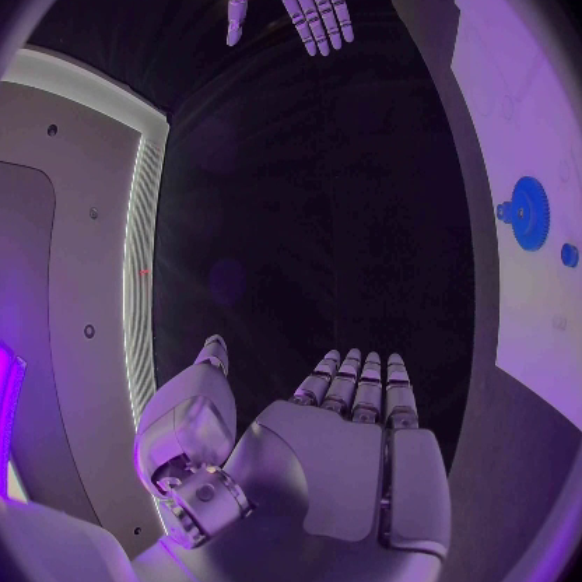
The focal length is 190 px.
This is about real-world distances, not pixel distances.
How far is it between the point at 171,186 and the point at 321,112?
946mm

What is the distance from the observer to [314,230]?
64.1 centimetres

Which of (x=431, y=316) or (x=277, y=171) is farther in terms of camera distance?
(x=277, y=171)

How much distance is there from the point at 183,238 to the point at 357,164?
2.874 feet

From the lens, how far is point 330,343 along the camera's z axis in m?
0.615

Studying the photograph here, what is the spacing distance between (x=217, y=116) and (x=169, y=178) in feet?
1.484

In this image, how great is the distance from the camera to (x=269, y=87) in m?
0.708

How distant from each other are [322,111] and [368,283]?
560mm

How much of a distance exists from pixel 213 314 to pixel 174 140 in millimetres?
1040

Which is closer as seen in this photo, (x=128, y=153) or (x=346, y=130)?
(x=346, y=130)

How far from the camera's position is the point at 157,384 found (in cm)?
103.4

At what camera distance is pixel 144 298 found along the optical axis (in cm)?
98.2

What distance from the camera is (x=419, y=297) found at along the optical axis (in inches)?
19.96

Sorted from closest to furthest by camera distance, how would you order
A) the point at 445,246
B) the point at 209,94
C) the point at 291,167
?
the point at 445,246 < the point at 291,167 < the point at 209,94

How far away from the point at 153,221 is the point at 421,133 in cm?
144.8

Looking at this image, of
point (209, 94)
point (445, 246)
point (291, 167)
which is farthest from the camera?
point (209, 94)

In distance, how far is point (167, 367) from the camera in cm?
98.4

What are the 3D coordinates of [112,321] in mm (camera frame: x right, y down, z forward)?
(-1050, 141, 820)

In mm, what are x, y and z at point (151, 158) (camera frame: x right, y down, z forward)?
(-948, -735, 979)

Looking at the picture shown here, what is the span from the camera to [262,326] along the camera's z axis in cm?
71.4

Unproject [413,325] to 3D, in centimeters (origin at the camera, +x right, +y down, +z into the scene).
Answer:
(37.5, 8.3, 51.3)

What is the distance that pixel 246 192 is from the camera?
753mm

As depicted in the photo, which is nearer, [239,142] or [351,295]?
[351,295]
